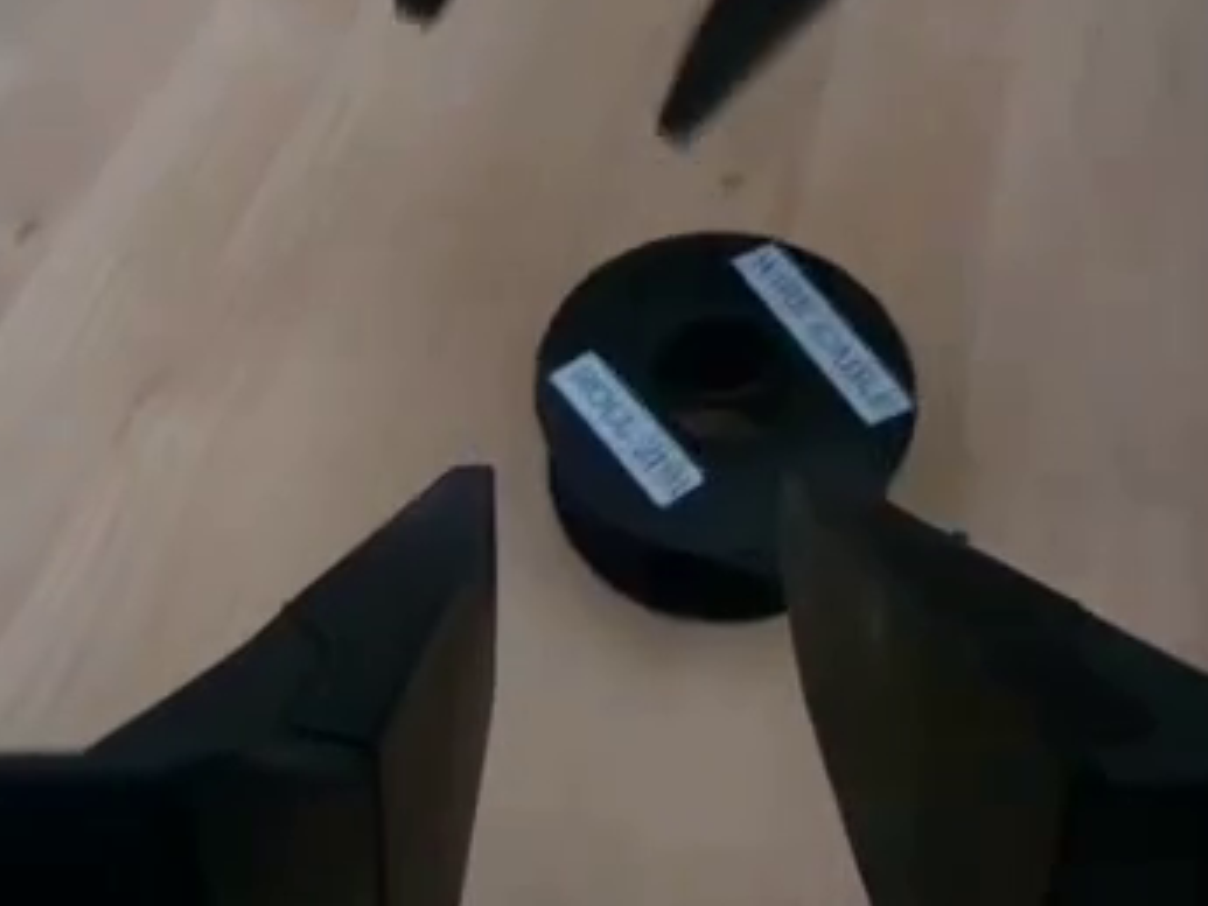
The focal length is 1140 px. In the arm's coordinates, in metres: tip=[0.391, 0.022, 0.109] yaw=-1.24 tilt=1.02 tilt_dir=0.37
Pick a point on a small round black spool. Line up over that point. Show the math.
Small round black spool: pixel (667, 316)
Spot straight below the gripper: (632, 821)
Error right in the image ≈ 0.010 m
Error up in the image ≈ 0.077 m
Image right, in the arm's axes = (cos(yaw), sin(yaw)) = (cos(-1.24), sin(-1.24)) = (0.325, -0.946)
Image up, in the arm's axes = (-sin(yaw), cos(yaw)) = (0.946, 0.325)
Move = error right × image right + error up × image up = 0.010 × (0.325, -0.946) + 0.077 × (0.946, 0.325) = (0.076, 0.016) m
Target = tip + move = (0.391, 0.022) + (0.076, 0.016) = (0.467, 0.038) m
Length of the move = √(0.076² + 0.016²) = 0.078 m
Lined up before moving (within 0.02 m)? 0.078 ≥ 0.02, so no
